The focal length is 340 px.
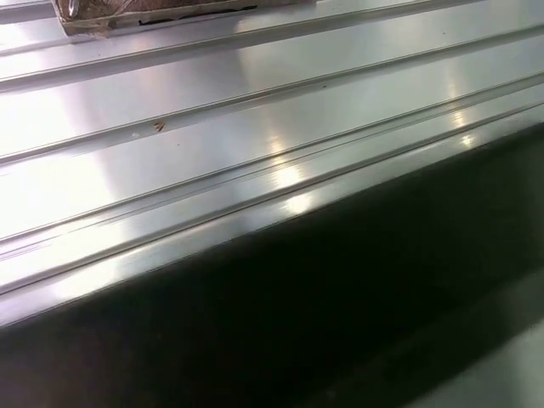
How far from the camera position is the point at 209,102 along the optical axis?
0.689 ft

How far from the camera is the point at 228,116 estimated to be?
21.4 centimetres

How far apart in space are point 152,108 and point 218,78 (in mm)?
45

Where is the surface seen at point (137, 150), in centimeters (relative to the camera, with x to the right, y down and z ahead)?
(-7.8, -3.4, 19.7)

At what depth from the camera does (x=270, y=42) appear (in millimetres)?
224

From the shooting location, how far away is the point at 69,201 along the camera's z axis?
0.611ft

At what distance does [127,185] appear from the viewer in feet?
0.638

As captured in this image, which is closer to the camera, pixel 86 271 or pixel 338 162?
pixel 86 271

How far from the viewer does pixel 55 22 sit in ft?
0.615

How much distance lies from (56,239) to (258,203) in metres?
0.116

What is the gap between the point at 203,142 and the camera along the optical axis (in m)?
0.208

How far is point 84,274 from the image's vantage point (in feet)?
0.599

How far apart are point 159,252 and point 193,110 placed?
0.290ft

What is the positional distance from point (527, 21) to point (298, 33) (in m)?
0.217

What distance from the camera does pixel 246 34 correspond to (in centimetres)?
21.9

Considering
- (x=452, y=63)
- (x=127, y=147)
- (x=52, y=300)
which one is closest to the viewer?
(x=52, y=300)

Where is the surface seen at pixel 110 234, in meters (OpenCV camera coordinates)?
(-0.091, 0.014, 0.190)

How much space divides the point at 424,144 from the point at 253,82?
0.132 m

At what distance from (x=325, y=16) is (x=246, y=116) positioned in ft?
0.311

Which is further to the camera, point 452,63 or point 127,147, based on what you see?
point 452,63

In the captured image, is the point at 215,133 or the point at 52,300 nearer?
the point at 52,300

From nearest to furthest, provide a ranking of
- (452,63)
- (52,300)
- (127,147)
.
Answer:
(52,300) < (127,147) < (452,63)

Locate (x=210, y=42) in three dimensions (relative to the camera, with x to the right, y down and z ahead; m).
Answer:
(-0.038, -0.105, 0.212)
